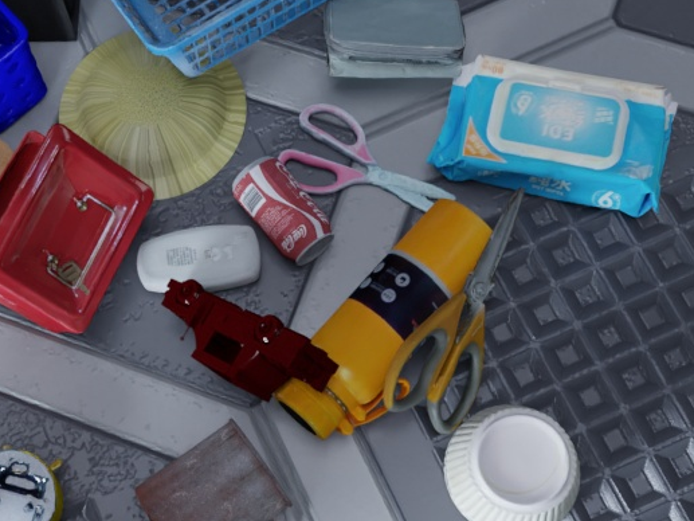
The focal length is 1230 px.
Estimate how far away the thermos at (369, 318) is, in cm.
107.7
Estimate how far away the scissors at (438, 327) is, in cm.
106.5
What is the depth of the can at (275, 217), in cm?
113.3
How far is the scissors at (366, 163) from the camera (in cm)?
116.1
